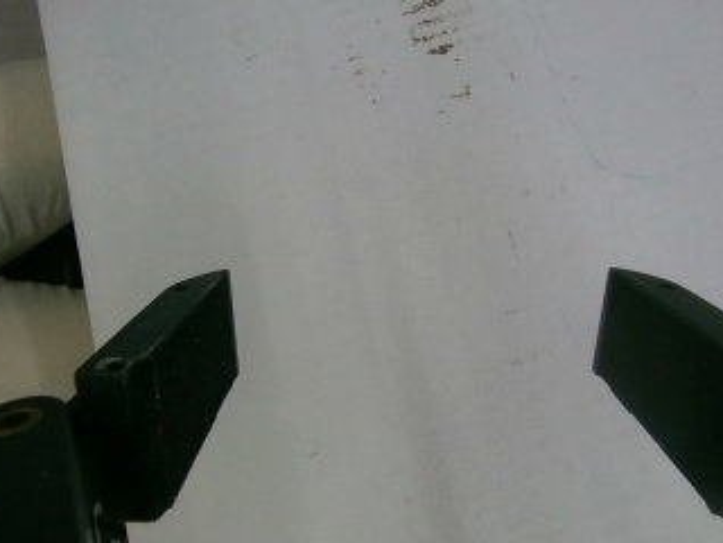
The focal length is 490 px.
(1) depth check: pixel (715, 62) beyond pixel (486, 462)?
Solution: Yep
(2) What depth does the camera see pixel (199, 107) at, in cm?
Solution: 29.8 cm
(3) Camera distance of pixel (622, 383), in cm?
Solution: 9.2 cm
(4) Distance of pixel (622, 383) relative to pixel (310, 41), in cm?
Solution: 28.3 cm
(5) i need the depth for pixel (310, 41)
Use cm.
Solution: 30.8 cm
(6) Distance of pixel (199, 107) relative to pixel (86, 102), in cm?
Solution: 6.9 cm
